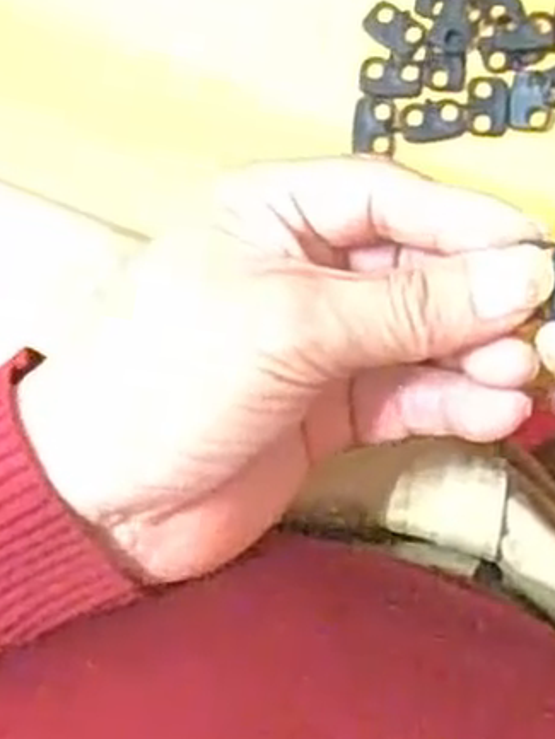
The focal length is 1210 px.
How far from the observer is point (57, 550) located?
0.908 feet

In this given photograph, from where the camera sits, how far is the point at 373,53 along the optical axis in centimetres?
34.8

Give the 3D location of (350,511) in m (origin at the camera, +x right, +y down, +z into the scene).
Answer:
(0.022, 0.042, 0.365)

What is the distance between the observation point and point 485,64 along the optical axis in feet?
1.131

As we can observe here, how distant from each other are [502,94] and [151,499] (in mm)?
158

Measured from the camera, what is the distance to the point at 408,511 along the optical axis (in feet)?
1.187

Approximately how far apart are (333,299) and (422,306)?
0.068ft

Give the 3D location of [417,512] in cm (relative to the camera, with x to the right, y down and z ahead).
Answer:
(4.2, 4.2, 36.1)

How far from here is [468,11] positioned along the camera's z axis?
13.65 inches

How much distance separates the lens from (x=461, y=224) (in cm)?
28.6

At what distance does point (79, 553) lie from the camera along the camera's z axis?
0.915ft

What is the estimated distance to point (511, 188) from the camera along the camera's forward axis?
33.7cm

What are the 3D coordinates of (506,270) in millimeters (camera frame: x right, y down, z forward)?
(53, -23, 277)

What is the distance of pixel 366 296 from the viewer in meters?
0.273
